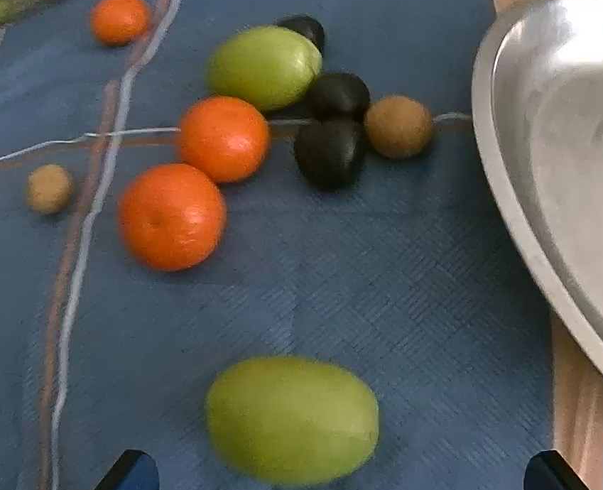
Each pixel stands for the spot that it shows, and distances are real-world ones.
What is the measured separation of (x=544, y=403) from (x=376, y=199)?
99 mm

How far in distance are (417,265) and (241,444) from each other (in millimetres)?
87

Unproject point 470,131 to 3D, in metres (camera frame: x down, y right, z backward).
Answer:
(-0.051, 0.070, -0.173)

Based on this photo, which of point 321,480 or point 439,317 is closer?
point 321,480

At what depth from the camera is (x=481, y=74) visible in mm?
148

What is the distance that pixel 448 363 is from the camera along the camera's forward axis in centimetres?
13.8

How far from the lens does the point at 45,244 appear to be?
0.189 m

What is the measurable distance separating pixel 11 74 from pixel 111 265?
0.225 meters

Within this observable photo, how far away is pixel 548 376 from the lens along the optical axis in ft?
0.427

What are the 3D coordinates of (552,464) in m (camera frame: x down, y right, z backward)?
(0.047, 0.056, -0.076)

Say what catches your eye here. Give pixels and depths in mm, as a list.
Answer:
- brown kiwi (398, 124): 160 mm
- green mango (292, 420): 109 mm

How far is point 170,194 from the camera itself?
0.148 metres

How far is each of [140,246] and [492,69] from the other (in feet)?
0.481

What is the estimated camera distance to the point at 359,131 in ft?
0.533

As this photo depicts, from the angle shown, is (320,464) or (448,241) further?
(448,241)

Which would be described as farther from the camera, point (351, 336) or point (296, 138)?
point (296, 138)

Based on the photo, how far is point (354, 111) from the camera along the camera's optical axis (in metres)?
0.172

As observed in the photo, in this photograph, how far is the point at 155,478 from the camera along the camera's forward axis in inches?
3.69
